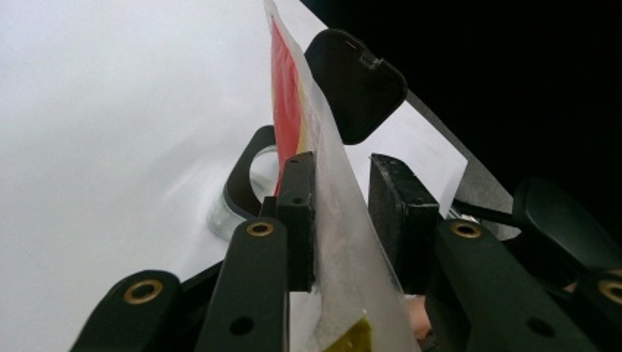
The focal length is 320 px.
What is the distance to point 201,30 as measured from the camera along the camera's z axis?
0.346 metres

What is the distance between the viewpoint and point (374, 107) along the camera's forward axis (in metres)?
0.220

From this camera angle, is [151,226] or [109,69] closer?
[151,226]

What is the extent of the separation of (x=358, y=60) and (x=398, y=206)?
0.147 m

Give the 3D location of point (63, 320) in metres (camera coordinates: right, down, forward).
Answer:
(-0.163, 0.095, 0.208)

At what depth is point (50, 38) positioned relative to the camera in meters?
0.273

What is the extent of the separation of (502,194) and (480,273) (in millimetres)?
1648

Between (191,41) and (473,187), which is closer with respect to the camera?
(191,41)

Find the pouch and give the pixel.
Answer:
(333, 213)

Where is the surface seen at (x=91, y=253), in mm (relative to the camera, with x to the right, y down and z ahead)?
(-159, 56, 229)

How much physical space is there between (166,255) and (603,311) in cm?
25.7

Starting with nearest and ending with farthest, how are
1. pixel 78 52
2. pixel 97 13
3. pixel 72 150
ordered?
pixel 72 150 → pixel 78 52 → pixel 97 13

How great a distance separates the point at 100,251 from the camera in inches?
9.10

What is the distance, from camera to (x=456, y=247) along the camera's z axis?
68mm

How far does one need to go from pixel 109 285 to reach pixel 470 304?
9.77 inches

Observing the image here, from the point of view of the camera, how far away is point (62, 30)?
0.919 feet

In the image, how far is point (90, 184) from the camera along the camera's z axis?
24.5 centimetres

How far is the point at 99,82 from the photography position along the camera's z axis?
0.277 meters
